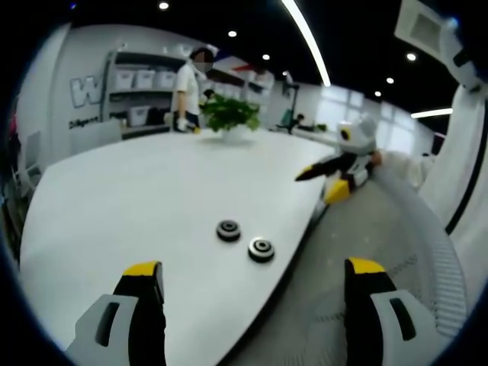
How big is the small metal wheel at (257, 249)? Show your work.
Real size ≈ 4.3 cm
Endpoints: (248, 246), (274, 255)
Size in pixels = √((274 − 248)² + (255 − 246)²) = 28 px
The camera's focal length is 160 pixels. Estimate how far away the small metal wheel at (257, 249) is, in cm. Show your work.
Distance = focal length × real size / size in pixels = 160 × 4.3 / 28 = 24.6 cm
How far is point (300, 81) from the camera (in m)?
4.36
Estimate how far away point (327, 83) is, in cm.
395.9
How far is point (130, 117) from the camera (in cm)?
166.6
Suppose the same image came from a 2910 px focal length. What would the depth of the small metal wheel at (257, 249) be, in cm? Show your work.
Distance = focal length × real size / size in pixels = 2910 × 4.3 / 28 = 446.9 cm
